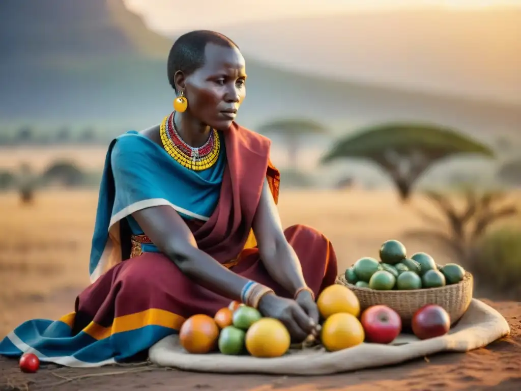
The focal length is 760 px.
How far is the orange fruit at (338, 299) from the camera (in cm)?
441.0
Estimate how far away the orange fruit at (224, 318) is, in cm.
438.7
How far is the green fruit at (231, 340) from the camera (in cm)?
423.8
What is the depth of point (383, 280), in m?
4.629
